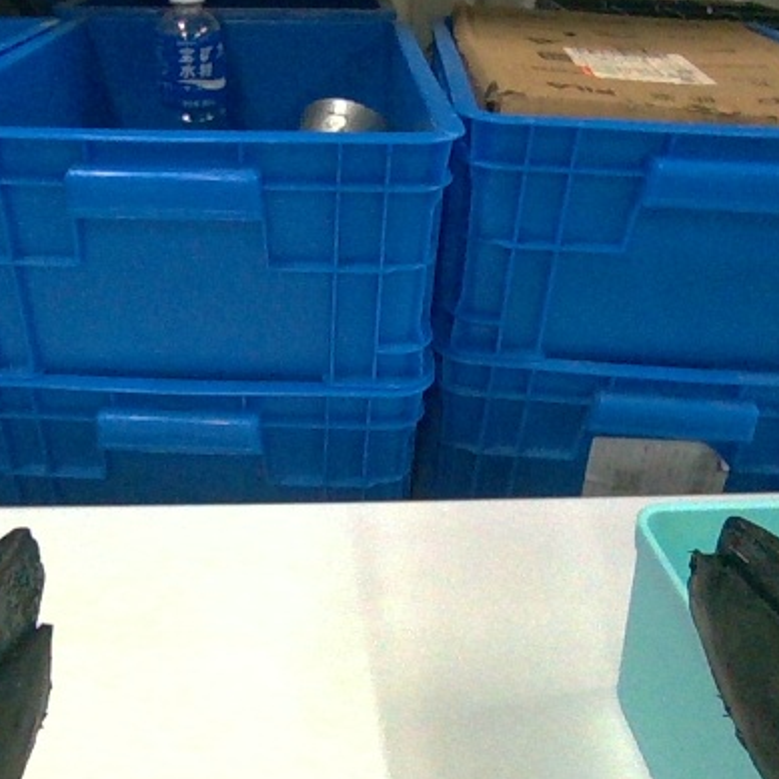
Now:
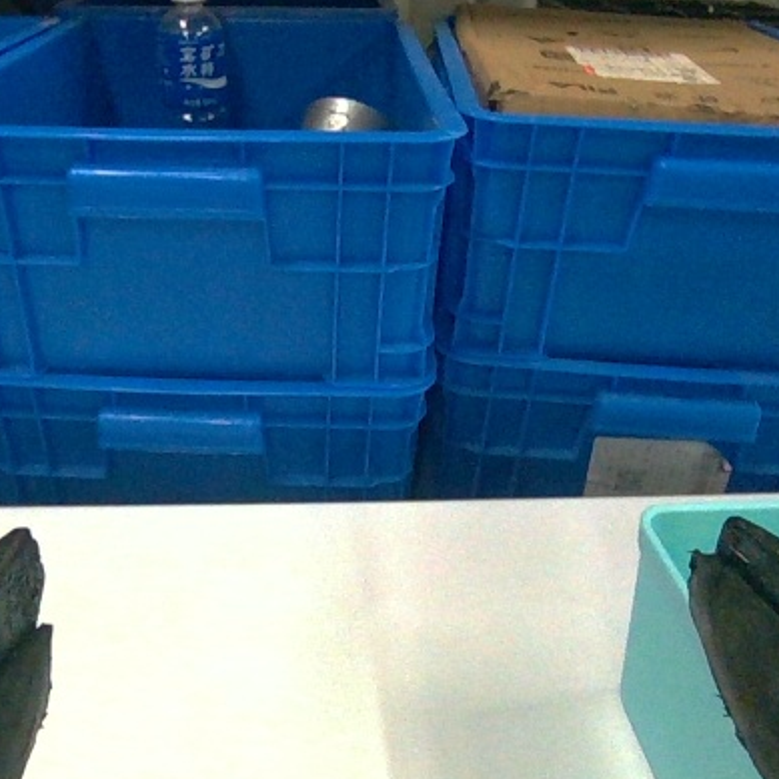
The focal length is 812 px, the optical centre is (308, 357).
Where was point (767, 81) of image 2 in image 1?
[765, 81]
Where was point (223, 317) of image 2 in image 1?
[221, 318]
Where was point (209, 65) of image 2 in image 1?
[207, 66]
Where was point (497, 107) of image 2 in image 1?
[495, 108]
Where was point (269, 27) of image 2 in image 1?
[267, 28]
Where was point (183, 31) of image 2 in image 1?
[181, 32]
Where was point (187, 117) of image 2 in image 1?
[185, 118]
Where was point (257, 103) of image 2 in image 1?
[255, 104]
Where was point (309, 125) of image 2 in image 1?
[307, 126]
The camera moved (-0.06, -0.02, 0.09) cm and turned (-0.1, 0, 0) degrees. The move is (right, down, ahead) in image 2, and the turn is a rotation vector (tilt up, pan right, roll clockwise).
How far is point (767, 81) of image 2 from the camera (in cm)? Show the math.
Same point in image 1: (765, 81)
Lens distortion: small
Without the rotation = (765, 81) rotated by (0.1, 0, 0) degrees = (765, 79)
Parallax in x = 765 − 767 = -2 px, too small to triangulate
Depth by eye ≈ 60.1 cm
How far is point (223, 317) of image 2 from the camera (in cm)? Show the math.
Same point in image 1: (221, 318)
Lens distortion: small
Without the rotation = (221, 318) rotated by (0.1, 0, 0) degrees = (221, 317)
Parallax in x = 221 − 223 = -2 px, too small to triangulate
Depth by eye ≈ 48.2 cm
